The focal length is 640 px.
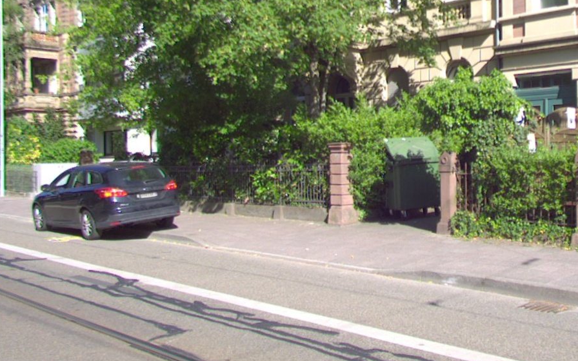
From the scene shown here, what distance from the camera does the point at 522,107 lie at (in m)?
11.0

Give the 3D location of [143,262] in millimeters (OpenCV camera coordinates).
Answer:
(-2306, 1289, 11195)

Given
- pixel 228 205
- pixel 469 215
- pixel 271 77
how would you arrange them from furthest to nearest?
pixel 228 205 → pixel 271 77 → pixel 469 215

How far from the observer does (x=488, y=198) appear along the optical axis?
10.7 m

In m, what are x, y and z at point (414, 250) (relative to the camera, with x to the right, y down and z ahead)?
(2.04, 1.12, 10.38)

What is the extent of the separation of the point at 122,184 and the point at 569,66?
10.7m

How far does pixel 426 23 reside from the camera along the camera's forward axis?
56.7ft

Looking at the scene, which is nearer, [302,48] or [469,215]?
[469,215]

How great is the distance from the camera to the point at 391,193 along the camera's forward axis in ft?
44.6

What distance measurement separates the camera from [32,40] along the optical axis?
39.6m

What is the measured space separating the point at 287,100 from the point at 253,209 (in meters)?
3.05

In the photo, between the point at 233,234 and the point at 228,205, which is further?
the point at 228,205

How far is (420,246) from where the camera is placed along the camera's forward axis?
35.0ft

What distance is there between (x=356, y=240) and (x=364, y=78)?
1007 centimetres

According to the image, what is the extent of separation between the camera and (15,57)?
1501 inches

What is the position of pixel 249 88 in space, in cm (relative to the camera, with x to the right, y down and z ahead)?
(-90, -219, 1609)

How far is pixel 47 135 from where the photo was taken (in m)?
39.3

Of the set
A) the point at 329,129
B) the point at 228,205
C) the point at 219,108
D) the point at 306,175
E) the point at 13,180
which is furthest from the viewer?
the point at 13,180

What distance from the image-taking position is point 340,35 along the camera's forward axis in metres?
12.0

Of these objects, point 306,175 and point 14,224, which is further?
point 14,224

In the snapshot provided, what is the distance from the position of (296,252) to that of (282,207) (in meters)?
3.72

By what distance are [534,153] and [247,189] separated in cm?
821

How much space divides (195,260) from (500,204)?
515cm
